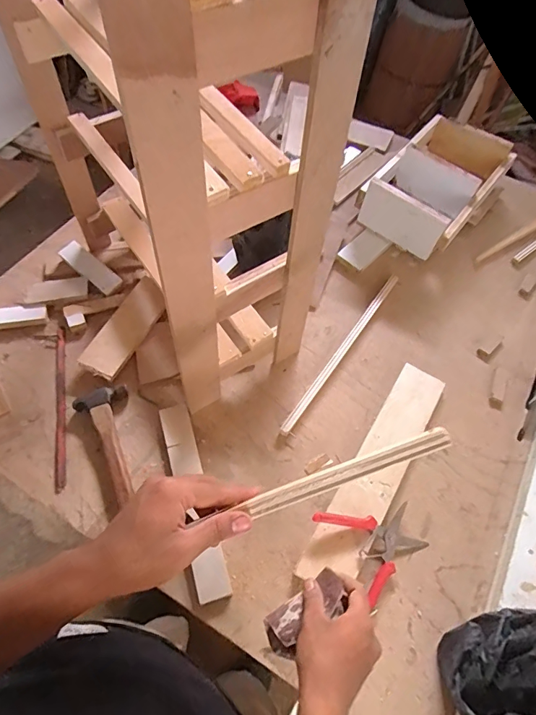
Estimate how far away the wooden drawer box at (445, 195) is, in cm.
99.5
